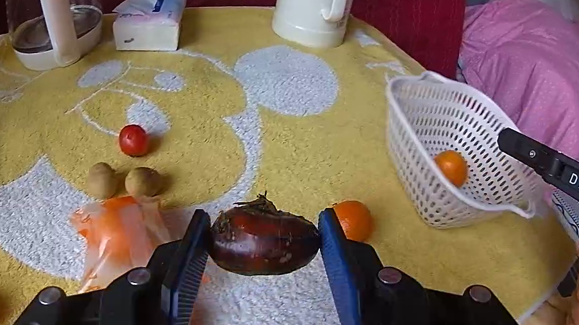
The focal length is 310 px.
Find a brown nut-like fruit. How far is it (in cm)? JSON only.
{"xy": [257, 238], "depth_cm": 9.7}
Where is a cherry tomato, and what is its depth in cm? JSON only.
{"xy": [133, 139], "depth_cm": 25.5}
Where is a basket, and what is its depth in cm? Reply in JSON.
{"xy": [434, 112], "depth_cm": 31.7}
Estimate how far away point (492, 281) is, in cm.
20.1
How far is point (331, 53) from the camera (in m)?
0.452
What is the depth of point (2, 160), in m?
0.230
